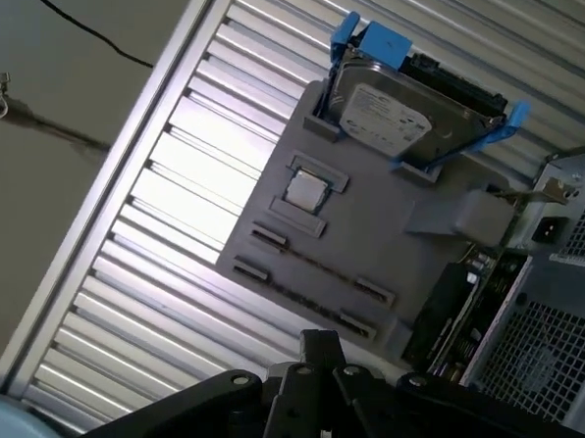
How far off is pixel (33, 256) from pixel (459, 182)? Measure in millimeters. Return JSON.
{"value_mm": 1193}

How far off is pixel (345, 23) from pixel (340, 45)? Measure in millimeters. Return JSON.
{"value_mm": 13}

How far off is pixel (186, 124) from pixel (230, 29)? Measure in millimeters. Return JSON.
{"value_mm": 101}

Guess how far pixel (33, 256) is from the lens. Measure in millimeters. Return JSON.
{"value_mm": 1121}

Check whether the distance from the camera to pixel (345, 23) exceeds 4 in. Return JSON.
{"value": true}

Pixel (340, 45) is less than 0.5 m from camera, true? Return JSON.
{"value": true}

